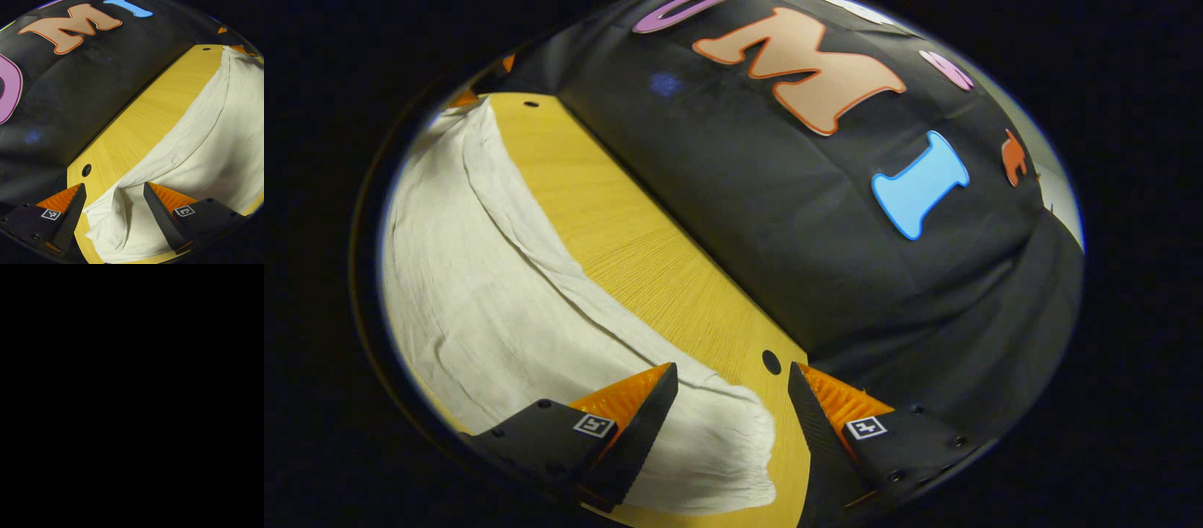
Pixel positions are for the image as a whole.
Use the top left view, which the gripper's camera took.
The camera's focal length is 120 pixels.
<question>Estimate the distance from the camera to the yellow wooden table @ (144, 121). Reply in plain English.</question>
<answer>Looks like 0.319 meters.</answer>
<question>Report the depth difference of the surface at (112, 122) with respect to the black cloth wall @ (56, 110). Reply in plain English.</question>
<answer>Approximately 0.120 meters.</answer>
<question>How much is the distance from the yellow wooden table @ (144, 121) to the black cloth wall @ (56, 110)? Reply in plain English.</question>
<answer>Best guess: 0.273 meters.</answer>
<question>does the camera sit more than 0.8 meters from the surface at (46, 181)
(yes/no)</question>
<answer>no</answer>
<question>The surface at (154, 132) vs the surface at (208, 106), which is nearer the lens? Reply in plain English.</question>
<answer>I'd say the surface at (208, 106).</answer>
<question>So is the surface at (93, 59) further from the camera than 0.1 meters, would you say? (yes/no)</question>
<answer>yes</answer>
